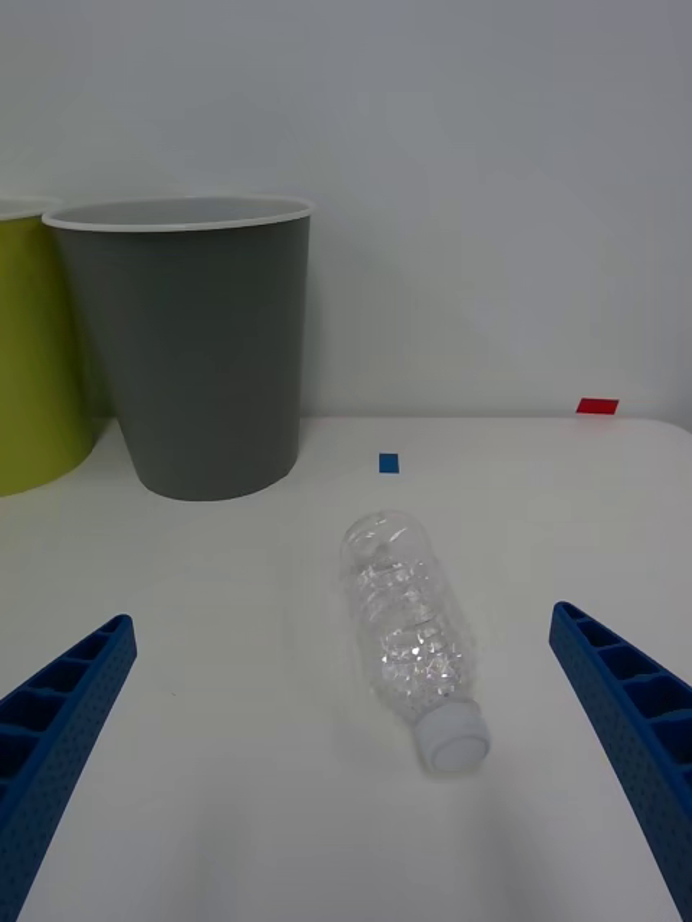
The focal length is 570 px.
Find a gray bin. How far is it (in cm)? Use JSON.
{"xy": [198, 337], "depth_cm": 41.2}
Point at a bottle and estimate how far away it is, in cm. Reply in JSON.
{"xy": [436, 667], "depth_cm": 29.0}
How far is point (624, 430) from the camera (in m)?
0.619
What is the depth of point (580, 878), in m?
0.246
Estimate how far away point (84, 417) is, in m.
0.565
